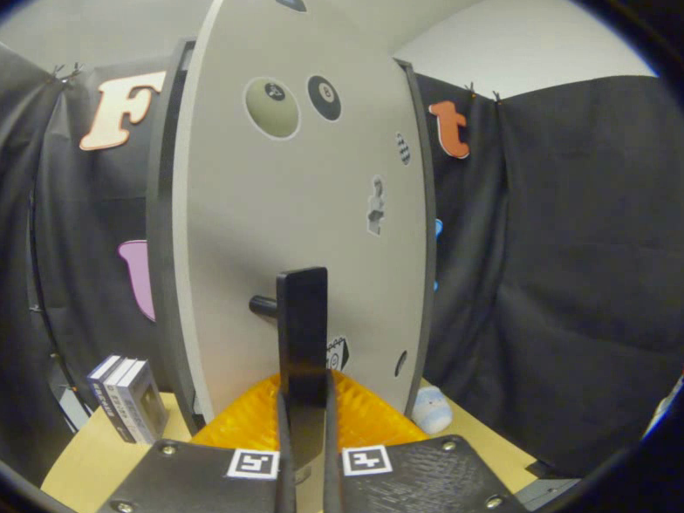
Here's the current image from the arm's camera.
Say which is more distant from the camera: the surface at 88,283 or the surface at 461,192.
surface at 461,192

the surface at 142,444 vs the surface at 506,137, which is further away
surface at 506,137

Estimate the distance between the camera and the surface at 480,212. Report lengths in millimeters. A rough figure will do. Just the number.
1191

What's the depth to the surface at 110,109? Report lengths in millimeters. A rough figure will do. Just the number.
538

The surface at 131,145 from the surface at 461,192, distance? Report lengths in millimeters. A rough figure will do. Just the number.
1255

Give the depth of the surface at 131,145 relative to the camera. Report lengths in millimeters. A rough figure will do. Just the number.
588

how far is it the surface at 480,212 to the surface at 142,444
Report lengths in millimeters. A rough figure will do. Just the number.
1550

